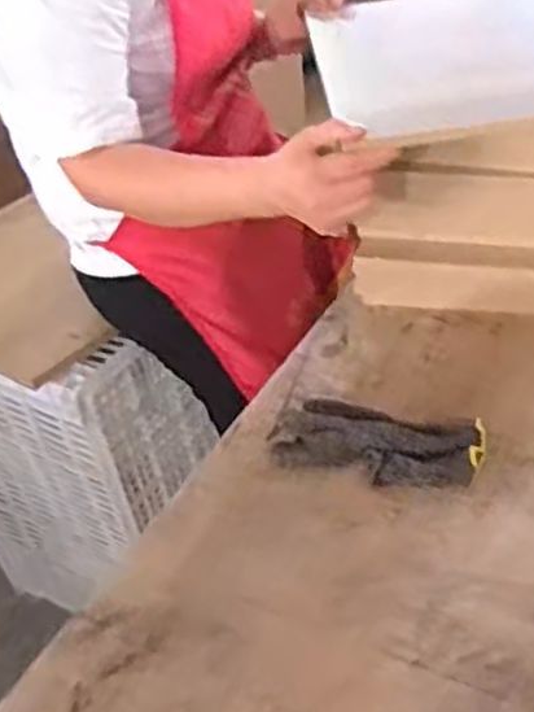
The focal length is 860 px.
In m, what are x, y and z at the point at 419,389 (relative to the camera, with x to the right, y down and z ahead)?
(0.156, 0.035, 0.864)

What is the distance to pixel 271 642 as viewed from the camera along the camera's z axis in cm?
63.8

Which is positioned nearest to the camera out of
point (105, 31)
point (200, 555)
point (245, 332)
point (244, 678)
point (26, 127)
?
point (244, 678)

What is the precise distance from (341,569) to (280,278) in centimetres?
59.5

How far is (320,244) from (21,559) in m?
0.852

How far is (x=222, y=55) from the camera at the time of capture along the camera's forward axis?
3.608 feet

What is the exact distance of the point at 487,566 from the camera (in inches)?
26.20

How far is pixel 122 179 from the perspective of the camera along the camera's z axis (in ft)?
3.211

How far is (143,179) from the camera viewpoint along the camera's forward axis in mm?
964

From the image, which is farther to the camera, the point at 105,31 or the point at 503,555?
the point at 105,31

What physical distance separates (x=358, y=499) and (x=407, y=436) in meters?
0.084

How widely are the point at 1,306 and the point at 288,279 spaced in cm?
41.8

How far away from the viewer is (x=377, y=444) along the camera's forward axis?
2.571ft

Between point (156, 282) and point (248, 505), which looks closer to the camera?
point (248, 505)

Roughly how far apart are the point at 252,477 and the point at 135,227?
1.576 feet

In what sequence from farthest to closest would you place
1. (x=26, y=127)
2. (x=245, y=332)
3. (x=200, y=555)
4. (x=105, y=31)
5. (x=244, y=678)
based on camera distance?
1. (x=245, y=332)
2. (x=26, y=127)
3. (x=105, y=31)
4. (x=200, y=555)
5. (x=244, y=678)

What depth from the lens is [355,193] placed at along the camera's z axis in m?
0.833

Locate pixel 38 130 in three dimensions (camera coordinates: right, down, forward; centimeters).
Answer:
(-25.9, -25.7, 106.8)

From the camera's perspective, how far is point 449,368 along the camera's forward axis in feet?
2.905

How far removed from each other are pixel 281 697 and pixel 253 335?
67.6 cm

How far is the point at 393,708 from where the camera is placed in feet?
1.897

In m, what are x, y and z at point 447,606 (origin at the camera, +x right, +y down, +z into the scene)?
(0.141, 0.196, 0.642)

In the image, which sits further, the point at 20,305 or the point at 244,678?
the point at 20,305
